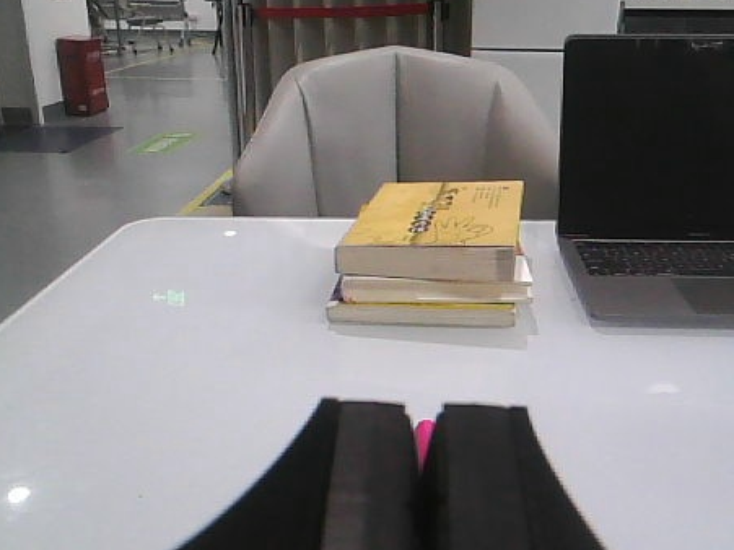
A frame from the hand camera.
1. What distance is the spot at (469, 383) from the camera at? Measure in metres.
0.551 m
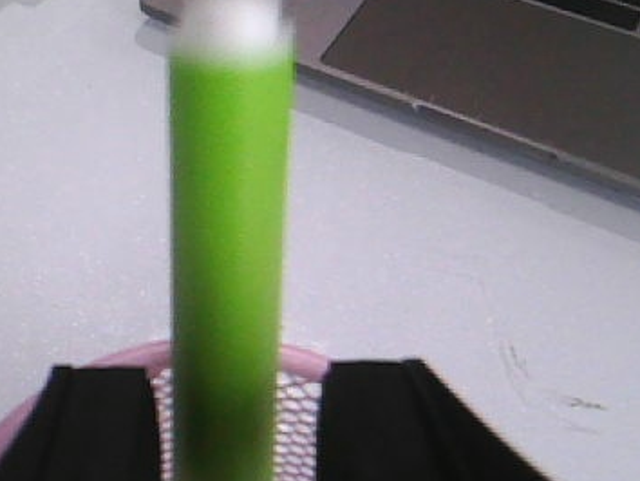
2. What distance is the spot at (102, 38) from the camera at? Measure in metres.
0.355 m
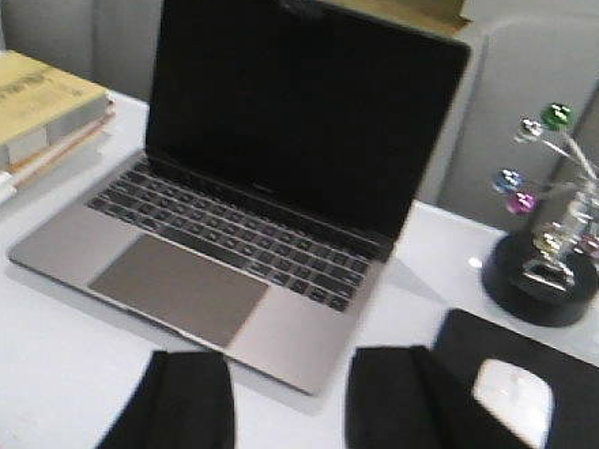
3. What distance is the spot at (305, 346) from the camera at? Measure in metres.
0.557 m
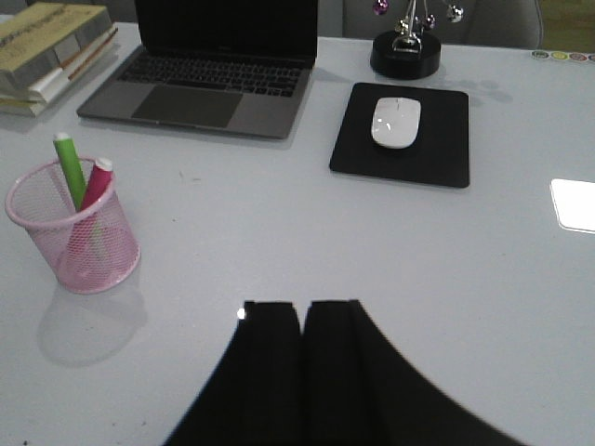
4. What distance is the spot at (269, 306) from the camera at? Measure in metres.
0.114 m
